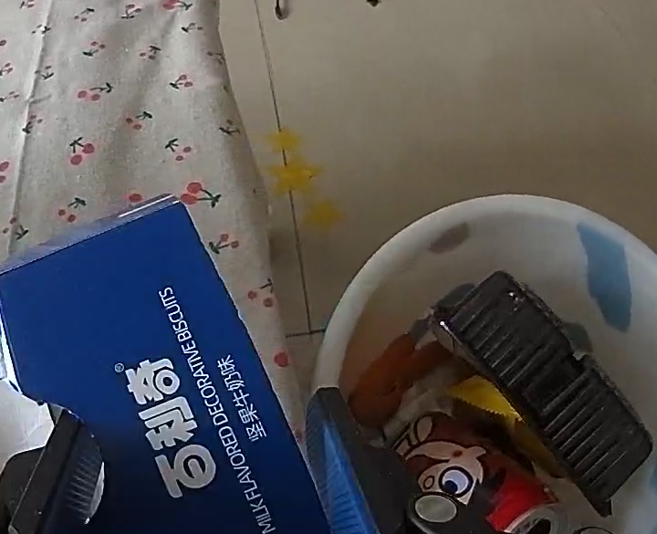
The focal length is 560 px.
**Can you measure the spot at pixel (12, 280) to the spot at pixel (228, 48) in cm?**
Straight line: 71.0 cm.

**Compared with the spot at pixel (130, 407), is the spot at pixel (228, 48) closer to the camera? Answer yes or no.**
No

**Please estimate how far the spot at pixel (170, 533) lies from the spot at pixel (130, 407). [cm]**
~2.6 cm

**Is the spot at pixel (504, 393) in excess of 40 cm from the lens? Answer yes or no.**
No

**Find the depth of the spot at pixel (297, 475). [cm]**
That's 10.5 cm.

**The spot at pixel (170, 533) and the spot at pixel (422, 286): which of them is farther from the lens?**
The spot at pixel (422, 286).

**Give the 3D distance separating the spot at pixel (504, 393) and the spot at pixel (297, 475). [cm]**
Around 12.9 cm.

